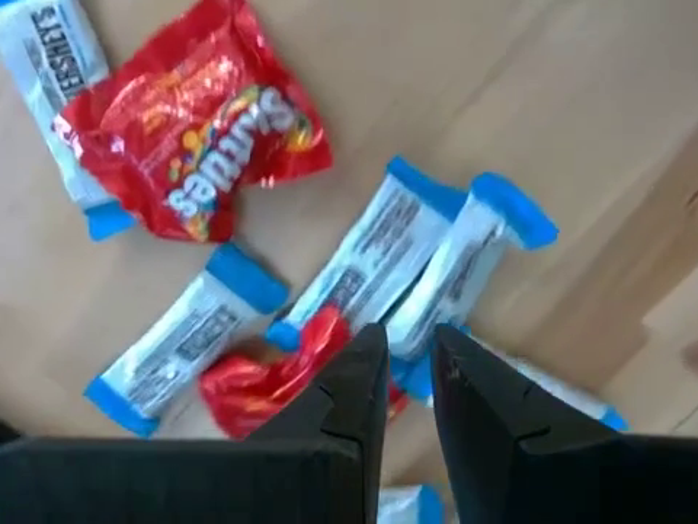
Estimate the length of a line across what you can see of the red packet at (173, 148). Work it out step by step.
Real size ≈ 7.7 cm
Edges: (112, 194), (285, 68)
Size in the image = √((285 − 112)² + (194 − 68)²) = 214 px
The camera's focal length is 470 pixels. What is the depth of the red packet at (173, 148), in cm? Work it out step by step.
Depth = focal length × real size ÷ size in the image = 470 × 7.7 ÷ 214 = 16.9 cm
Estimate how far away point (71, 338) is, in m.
0.20
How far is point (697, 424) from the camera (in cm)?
20.5
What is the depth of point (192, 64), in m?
0.16
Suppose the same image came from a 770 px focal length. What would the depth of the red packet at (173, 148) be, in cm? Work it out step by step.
Depth = focal length × real size ÷ size in the image = 770 × 7.7 ÷ 214 = 27.7 cm
